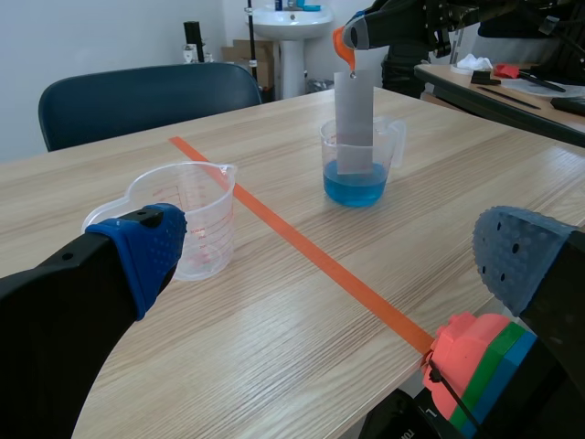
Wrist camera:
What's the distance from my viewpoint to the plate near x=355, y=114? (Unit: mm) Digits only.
403
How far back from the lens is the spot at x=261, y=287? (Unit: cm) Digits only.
33.2
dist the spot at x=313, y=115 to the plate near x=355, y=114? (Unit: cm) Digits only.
33.8
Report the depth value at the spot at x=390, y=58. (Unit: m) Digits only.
2.439
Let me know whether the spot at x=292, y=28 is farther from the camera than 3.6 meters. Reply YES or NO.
NO
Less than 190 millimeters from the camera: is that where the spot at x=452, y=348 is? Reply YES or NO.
NO
